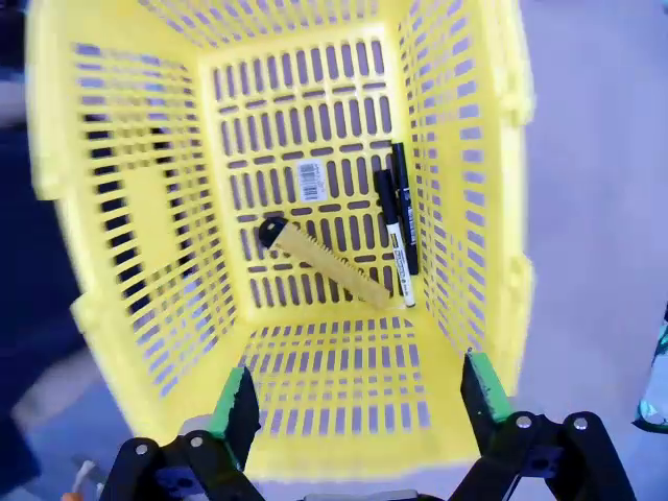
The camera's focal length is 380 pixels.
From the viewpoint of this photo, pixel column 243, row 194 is 362 millimeters away.
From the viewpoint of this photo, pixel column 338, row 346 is 351 millimeters away.
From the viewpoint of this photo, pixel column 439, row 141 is 250 millimeters away.
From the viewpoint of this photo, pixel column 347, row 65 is 315 millimeters away.
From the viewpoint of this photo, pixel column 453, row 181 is 238 millimeters away.
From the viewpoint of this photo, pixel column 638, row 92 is 299 millimeters away.
